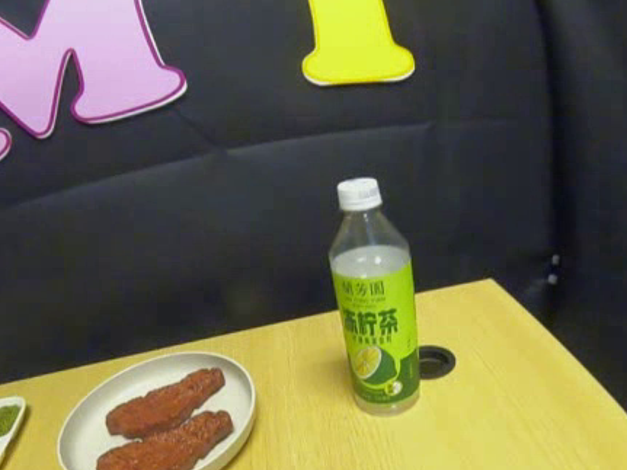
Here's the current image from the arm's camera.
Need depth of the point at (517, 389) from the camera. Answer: Approx. 36.1cm
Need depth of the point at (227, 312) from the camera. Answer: Approx. 64.9cm
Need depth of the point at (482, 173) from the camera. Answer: Approx. 69.7cm
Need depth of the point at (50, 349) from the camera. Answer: Approx. 59.8cm
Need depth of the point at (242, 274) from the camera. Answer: Approx. 64.1cm
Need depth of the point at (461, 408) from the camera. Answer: Approx. 35.1cm
